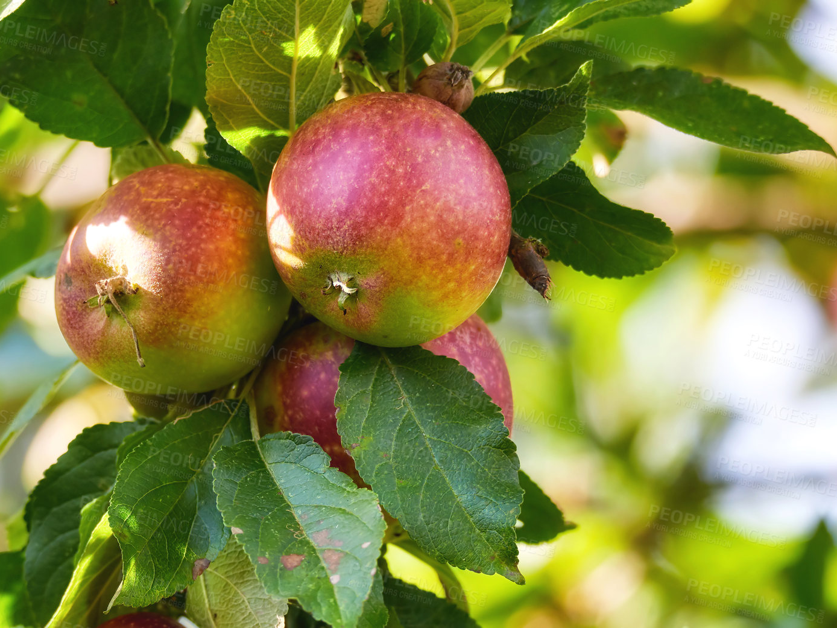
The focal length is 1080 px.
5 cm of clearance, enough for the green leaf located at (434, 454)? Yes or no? Yes
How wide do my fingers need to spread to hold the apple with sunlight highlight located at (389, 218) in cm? Around 6.6 cm, I'd say.
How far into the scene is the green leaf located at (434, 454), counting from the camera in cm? I'd say 29.0 cm.
